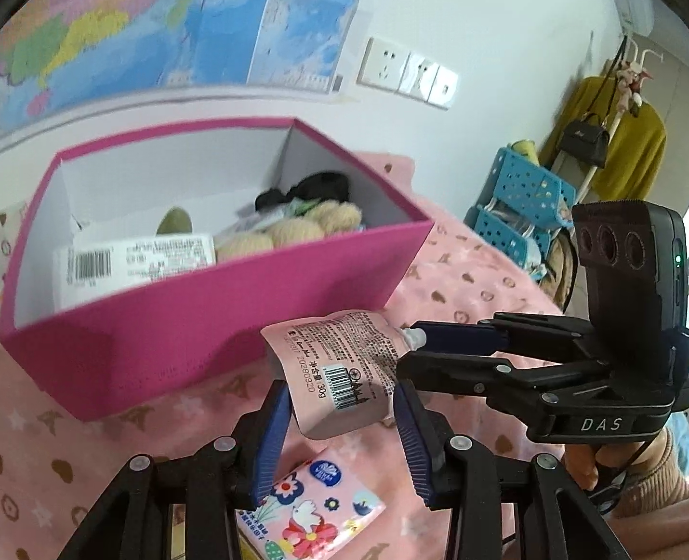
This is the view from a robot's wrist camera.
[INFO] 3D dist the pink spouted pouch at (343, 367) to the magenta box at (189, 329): 9 cm.
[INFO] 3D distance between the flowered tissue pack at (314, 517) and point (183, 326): 12 cm.
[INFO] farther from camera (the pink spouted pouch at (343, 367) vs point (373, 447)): Point (373, 447).
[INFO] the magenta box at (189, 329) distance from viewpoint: 14 cm.
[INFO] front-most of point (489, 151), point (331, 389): Point (331, 389).
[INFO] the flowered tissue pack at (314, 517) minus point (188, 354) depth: -4 cm.
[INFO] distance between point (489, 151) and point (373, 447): 84 cm.
